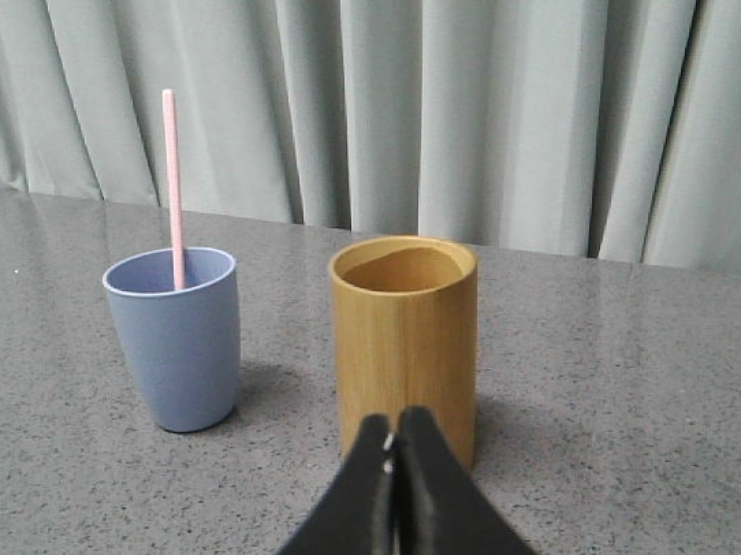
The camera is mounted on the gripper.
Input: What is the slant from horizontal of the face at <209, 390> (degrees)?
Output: 81 deg
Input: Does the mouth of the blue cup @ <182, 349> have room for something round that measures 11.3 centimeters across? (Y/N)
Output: N
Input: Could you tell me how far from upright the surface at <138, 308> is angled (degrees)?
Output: 7 deg
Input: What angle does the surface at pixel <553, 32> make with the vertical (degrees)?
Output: 1 deg
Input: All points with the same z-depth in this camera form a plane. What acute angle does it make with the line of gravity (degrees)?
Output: 23 deg
